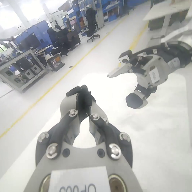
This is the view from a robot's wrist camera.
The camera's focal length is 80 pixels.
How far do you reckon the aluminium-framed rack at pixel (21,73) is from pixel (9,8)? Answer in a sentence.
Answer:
The aluminium-framed rack at pixel (21,73) and pixel (9,8) sit about 4.56 m from each other.
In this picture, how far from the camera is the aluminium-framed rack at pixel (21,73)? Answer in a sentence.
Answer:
The aluminium-framed rack at pixel (21,73) appears at a camera distance of 2.40 m.
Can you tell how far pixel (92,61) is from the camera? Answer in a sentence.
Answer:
The camera depth at pixel (92,61) is 2.44 m.
